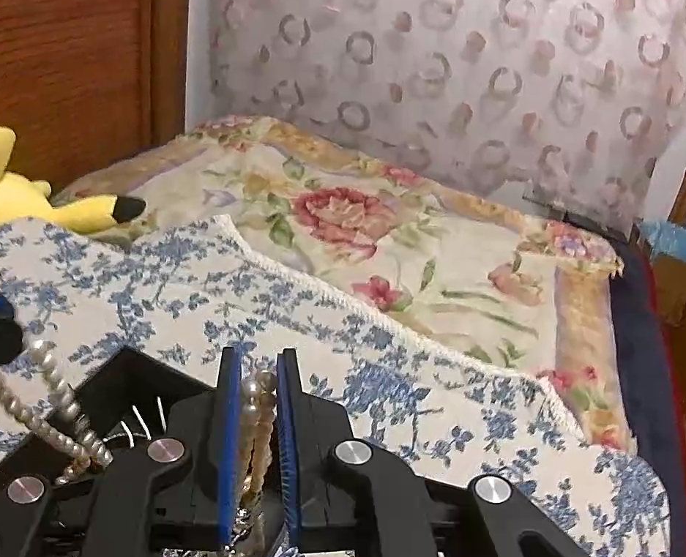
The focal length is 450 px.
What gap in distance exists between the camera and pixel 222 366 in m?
0.11

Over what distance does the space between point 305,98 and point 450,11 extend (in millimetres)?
808

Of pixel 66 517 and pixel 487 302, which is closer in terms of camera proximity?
pixel 66 517

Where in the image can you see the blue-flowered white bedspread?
(334, 345)

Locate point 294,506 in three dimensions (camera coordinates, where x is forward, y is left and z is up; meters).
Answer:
(0.073, 0.007, -0.041)

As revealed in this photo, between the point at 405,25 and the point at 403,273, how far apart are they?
131.6 cm

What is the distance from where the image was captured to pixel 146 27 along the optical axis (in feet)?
3.40

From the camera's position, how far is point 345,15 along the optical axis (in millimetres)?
1749

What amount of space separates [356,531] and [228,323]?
11.34 inches

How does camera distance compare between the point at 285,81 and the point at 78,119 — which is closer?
the point at 78,119

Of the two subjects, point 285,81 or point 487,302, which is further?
point 285,81

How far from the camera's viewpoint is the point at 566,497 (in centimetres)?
26.3

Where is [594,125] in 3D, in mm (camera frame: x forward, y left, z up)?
(1660, -1120, 624)

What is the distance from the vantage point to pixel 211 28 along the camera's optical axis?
1940mm

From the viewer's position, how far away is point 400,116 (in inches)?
76.38

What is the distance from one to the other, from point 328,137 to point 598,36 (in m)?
1.37

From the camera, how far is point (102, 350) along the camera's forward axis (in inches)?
11.54

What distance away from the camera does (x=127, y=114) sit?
1.13 m
